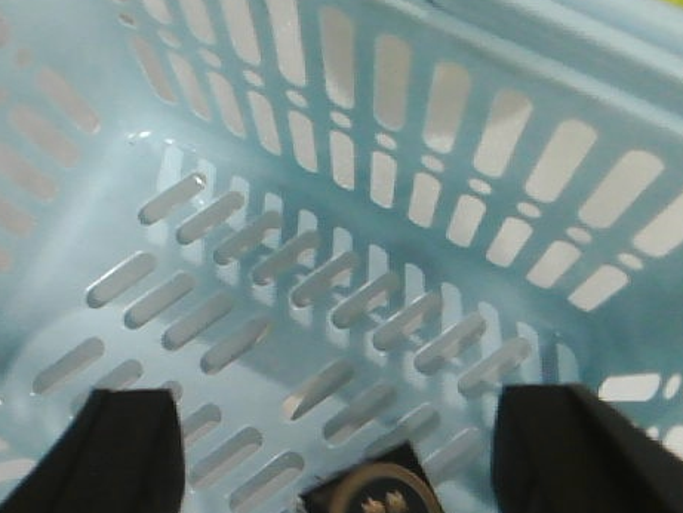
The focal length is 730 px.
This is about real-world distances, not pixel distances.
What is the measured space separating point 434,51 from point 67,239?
224 mm

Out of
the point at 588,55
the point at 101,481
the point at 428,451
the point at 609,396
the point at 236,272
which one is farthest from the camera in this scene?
the point at 236,272

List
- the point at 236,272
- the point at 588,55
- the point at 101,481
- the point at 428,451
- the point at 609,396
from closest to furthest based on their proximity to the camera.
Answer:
the point at 101,481, the point at 588,55, the point at 609,396, the point at 428,451, the point at 236,272

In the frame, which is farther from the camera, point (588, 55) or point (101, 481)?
point (588, 55)

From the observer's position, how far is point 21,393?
0.339m

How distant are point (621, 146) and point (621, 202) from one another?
3.0cm

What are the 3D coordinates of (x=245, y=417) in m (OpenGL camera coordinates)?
(-0.044, -0.073, -0.333)

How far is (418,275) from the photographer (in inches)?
13.57

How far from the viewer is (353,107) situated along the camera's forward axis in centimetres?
25.8

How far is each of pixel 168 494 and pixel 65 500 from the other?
0.021 meters

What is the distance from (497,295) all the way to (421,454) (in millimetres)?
79

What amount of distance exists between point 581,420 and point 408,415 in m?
0.232

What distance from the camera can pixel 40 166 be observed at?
12.60 inches

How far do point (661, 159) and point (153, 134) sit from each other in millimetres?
249

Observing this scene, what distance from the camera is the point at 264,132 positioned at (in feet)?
1.053

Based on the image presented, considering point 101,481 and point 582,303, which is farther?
point 582,303

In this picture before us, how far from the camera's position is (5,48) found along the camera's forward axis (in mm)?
269

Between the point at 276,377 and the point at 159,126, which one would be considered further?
the point at 159,126

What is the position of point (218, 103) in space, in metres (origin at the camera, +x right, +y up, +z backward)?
(-0.054, 0.067, -0.317)

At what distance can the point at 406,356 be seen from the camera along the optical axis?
0.336 metres

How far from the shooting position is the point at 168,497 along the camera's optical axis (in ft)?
0.344

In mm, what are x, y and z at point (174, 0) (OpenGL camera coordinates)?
(-58, 89, -251)

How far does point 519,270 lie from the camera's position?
12.39 inches
